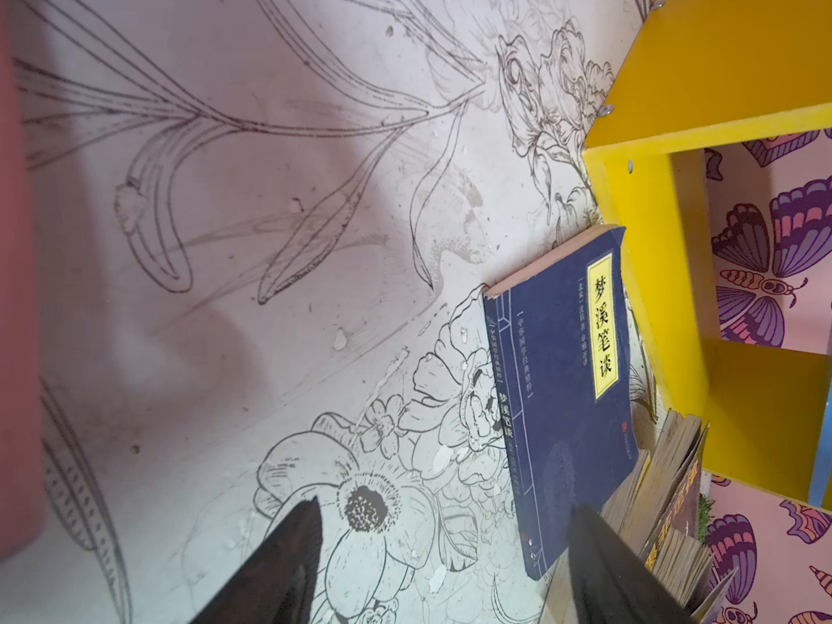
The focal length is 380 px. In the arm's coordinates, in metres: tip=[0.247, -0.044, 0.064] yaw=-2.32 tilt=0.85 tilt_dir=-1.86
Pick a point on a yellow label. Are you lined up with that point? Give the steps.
Yellow label: at (598, 277)
Where the gripper would land if lowered straight down: (320, 449)
Gap right in the image ≈ 0.187 m
Gap up in the image ≈ 0.050 m
Image right, in the arm's axes = (cos(yaw), sin(yaw)) = (cos(-2.32), sin(-2.32)) = (-0.681, -0.732)
Image up, in the arm's axes = (-sin(yaw), cos(yaw)) = (0.732, -0.681)
Move = gap right * image right + gap up * image up = 0.187 * (-0.681, -0.732) + 0.050 * (0.732, -0.681) = (-0.091, -0.171) m
New position = tip + move = (0.247, -0.044) + (-0.091, -0.171) = (0.156, -0.215) m
Length of the move = sqrt((-0.091)^2 + (-0.171)^2) = 0.194 m
Lined up (within 0.02 m)? 0.194 >= 0.02, so no
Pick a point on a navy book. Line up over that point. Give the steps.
Navy book: at (557, 310)
Where the gripper would land if lowered straight down: (320, 449)
Gap right in the image ≈ 0.143 m
Gap up in the image ≈ 0.033 m
Image right, in the arm's axes = (cos(yaw), sin(yaw)) = (cos(-2.32), sin(-2.32)) = (-0.681, -0.732)
Image up, in the arm's axes = (-sin(yaw), cos(yaw)) = (0.732, -0.681)
Move = gap right * image right + gap up * image up = 0.143 * (-0.681, -0.732) + 0.033 * (0.732, -0.681) = (-0.073, -0.127) m
New position = tip + move = (0.247, -0.044) + (-0.073, -0.127) = (0.174, -0.171) m
Length of the move = sqrt((-0.073)^2 + (-0.127)^2) = 0.146 m
Lined up before the move (within 0.02 m)? 0.146 >= 0.02, so no
